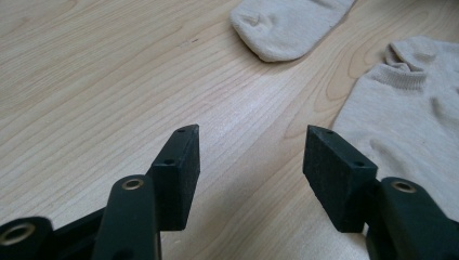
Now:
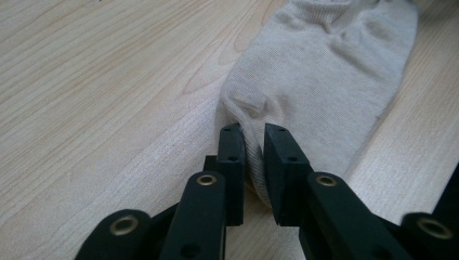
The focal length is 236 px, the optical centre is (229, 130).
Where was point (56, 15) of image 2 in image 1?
[154, 53]
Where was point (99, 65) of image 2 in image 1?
[199, 104]
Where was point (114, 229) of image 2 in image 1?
on the gripper
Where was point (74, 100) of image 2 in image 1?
hidden
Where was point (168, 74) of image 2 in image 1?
[267, 117]
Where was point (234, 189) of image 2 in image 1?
on the gripper
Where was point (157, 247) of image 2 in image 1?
on the gripper
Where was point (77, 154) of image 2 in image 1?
hidden
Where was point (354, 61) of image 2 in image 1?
[449, 118]
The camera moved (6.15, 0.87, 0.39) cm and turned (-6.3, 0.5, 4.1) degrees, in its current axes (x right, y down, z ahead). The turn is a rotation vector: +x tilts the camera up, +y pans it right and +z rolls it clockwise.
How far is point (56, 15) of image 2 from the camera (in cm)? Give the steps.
Same point in image 1: (154, 53)
Lens distortion: small
Corrected for the turn = (154, 53) rotated by (6.3, -0.5, -4.1) degrees = (142, 29)
Shift in x = 142 - 56 = 86 px
Pixels from centre = 142 - 229 = -87 px
Depth = (focal length * move right - pixels from centre * move ahead) / shift = (236 * 6.15 - (-87) * 0.39) / 86 = (1451.4 - (-33.93)) / 86 = 1485.33 / 86 = 17.3 cm
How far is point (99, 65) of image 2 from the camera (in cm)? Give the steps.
Same point in image 1: (199, 104)
Lens distortion: small
Corrected for the turn = (199, 104) rotated by (6.3, -0.5, -4.1) degrees = (194, 80)
Shift in x = 194 - 99 = 95 px
Pixels from centre = 194 - 229 = -35 px
Depth = (focal length * move right - pixels from centre * move ahead) / shift = (236 * 6.15 - (-35) * 0.39) / 95 = (1451.4 - (-13.65)) / 95 = 1465.05 / 95 = 15.4 cm
